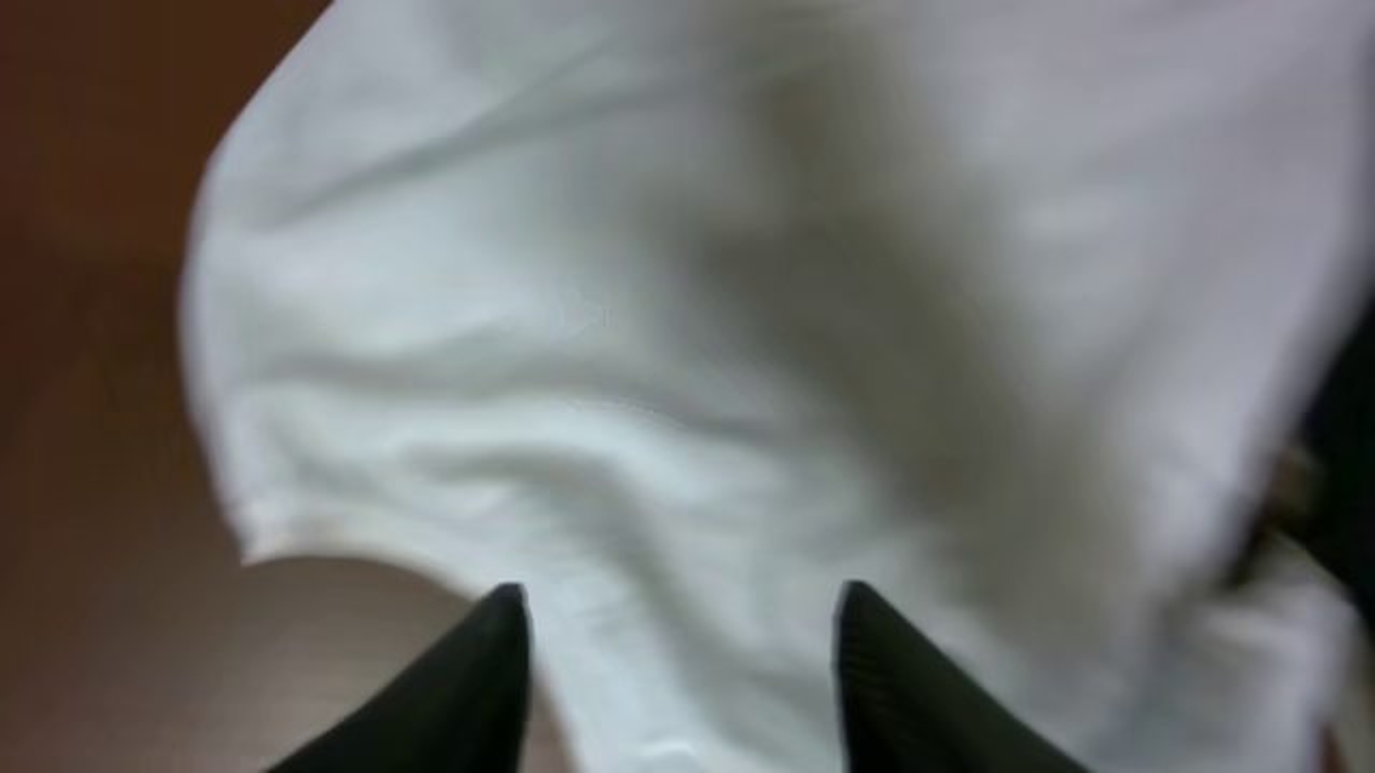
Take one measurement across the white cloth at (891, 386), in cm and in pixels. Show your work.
True size ≈ 44.5 cm
Edges: (190, 386), (1309, 386)
Size in pixels = 1309 − 190 = 1119 px
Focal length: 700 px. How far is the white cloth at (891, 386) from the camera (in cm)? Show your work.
Distance from the camera = focal length × true size ÷ size in pixels = 700 × 44.5 ÷ 1119 = 27.8 cm
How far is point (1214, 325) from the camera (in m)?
0.310
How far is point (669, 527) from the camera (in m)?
0.261
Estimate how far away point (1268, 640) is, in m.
0.301
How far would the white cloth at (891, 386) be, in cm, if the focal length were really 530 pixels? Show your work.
Distance from the camera = focal length × true size ÷ size in pixels = 530 × 44.5 ÷ 1119 = 21.1 cm
